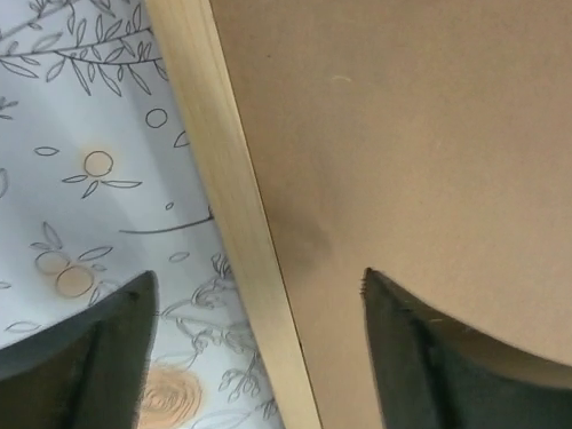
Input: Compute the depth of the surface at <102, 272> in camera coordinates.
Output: Approximately 14.8 cm.
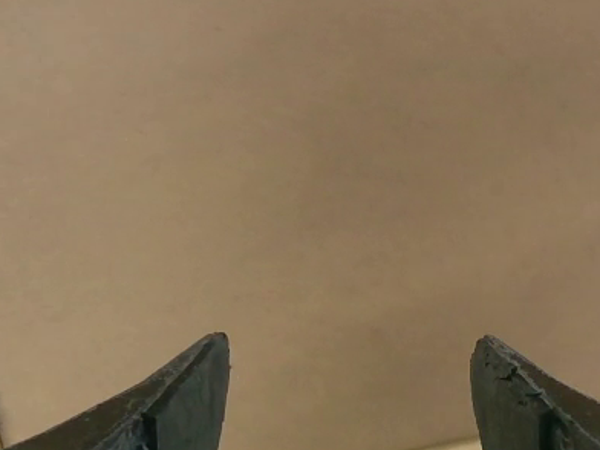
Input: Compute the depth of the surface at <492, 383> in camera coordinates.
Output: Approximately 12.6 cm.
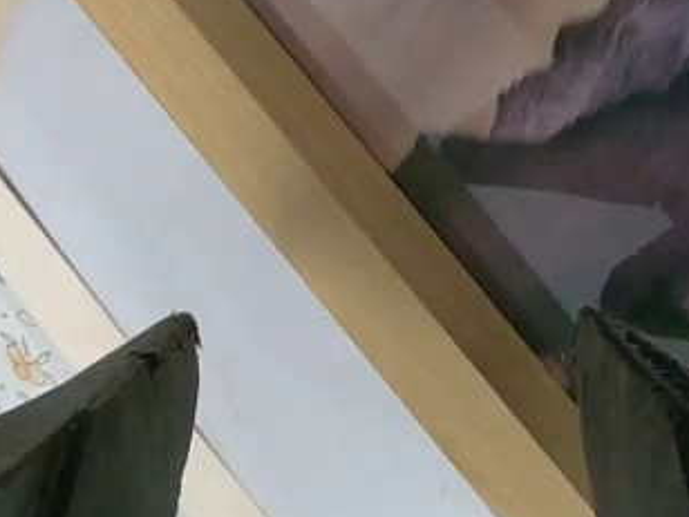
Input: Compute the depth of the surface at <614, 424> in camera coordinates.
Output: Approximately 12.2 cm.
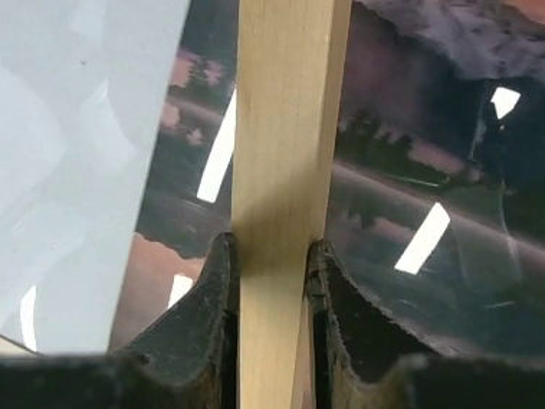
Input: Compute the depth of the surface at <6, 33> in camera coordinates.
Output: Approximately 19.9 cm.
